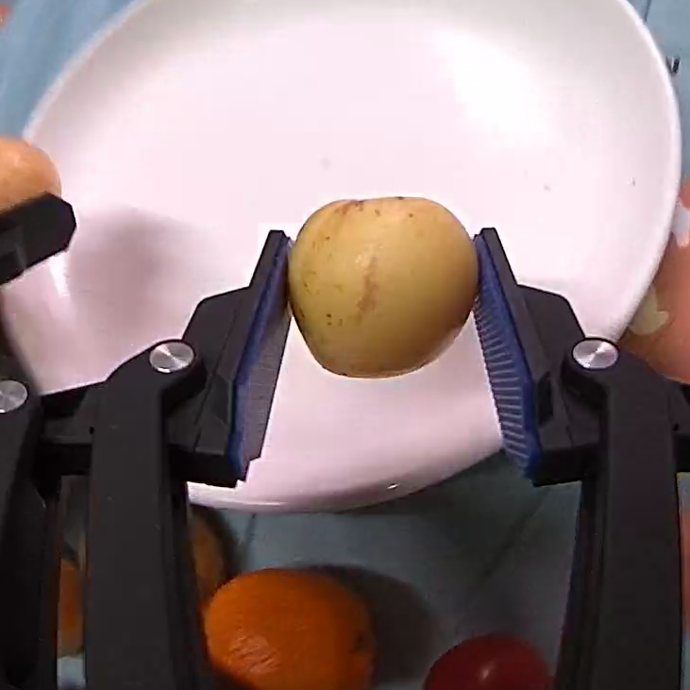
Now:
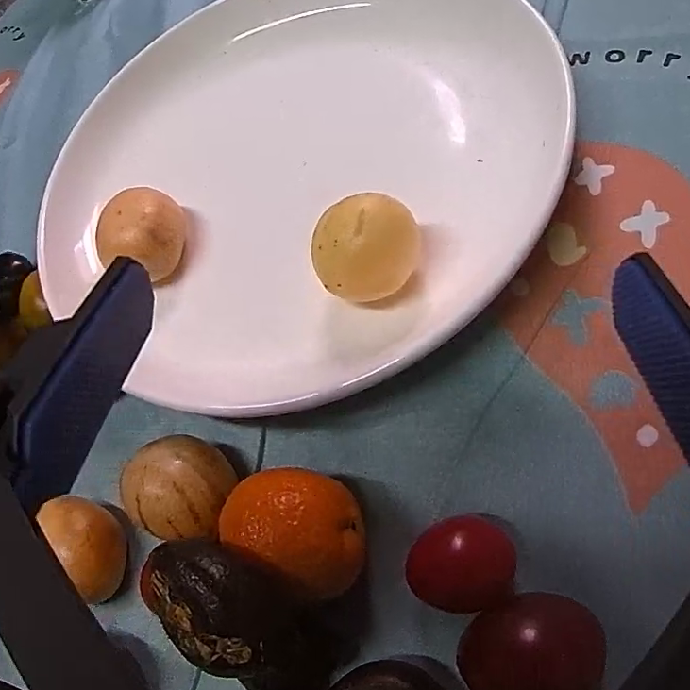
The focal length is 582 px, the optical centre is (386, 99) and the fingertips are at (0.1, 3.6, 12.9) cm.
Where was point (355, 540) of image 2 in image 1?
[364, 664]
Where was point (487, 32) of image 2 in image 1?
[565, 24]
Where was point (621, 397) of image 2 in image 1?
out of view
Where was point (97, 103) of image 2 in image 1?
[87, 56]
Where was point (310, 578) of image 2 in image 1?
out of view
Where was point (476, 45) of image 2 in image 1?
[550, 38]
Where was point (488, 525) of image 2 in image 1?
[523, 652]
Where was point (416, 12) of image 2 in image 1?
out of view
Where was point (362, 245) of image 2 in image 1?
[391, 282]
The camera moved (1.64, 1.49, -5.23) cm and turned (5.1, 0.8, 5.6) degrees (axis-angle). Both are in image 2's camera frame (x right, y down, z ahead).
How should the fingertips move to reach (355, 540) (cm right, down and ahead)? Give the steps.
Match in image 1: (364, 664)
Lens distortion: too large to triangulate
Depth ≈ 13.1 cm
Right of the camera ≈ -0.9 cm
Down from the camera ≈ 12.6 cm
Offset = (right, down, depth) - fingertips = (-0.9, 12.6, 13.1) - (0.1, 3.6, 12.9) = (-1.0, 9.0, 0.2) cm
Between the fingers? no
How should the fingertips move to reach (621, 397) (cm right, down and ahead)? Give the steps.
Match in image 1: out of view, so can't triangulate
Depth ≈ 15.8 cm
Right of the camera ≈ 7.6 cm
Down from the camera ≈ 9.6 cm
Offset = (right, down, depth) - fingertips = (7.6, 9.6, 15.8) - (0.1, 3.6, 12.9) = (7.5, 6.0, 2.9) cm
Between the fingers? no
